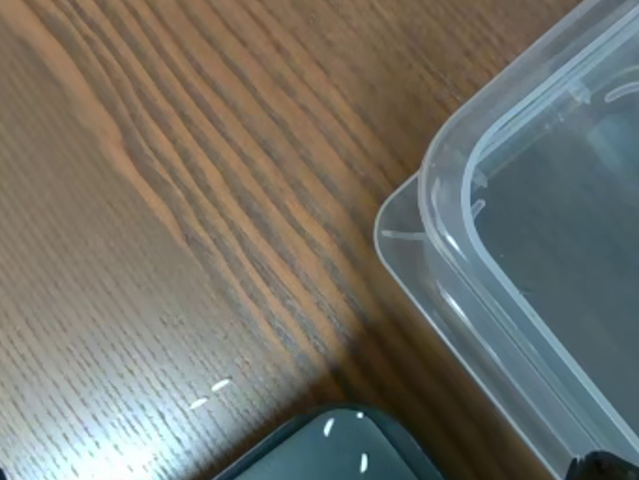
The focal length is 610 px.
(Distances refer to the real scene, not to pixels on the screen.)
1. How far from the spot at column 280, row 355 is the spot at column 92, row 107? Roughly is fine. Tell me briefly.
Roughly 120 mm.
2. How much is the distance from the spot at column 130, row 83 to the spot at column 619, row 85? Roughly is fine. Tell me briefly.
Looks like 182 mm.
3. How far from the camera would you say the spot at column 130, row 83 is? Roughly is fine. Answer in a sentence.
The spot at column 130, row 83 sits about 235 mm away.
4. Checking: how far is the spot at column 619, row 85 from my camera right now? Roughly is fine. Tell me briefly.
Somewhere near 229 mm.
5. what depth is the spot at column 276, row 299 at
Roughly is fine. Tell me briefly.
225 mm.
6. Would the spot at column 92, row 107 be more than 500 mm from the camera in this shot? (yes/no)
no
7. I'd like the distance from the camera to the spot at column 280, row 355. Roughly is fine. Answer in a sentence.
The spot at column 280, row 355 sits about 223 mm away.
